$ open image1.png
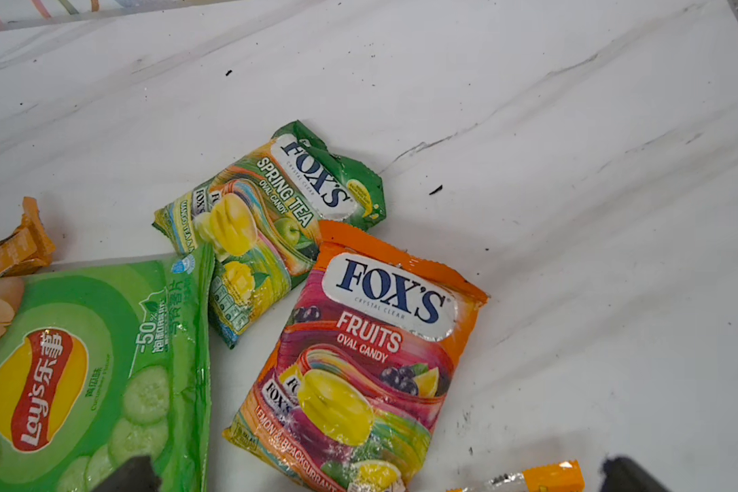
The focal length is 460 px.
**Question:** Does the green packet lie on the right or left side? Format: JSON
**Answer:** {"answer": "left"}

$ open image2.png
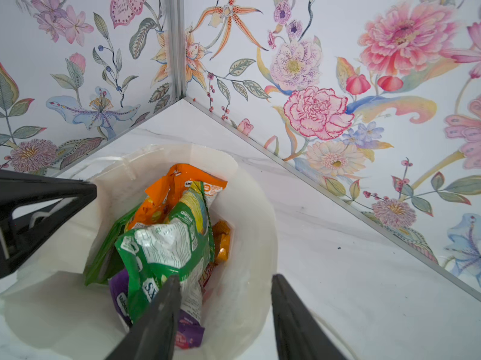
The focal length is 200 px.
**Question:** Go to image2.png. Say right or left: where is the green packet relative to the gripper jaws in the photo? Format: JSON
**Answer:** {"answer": "left"}

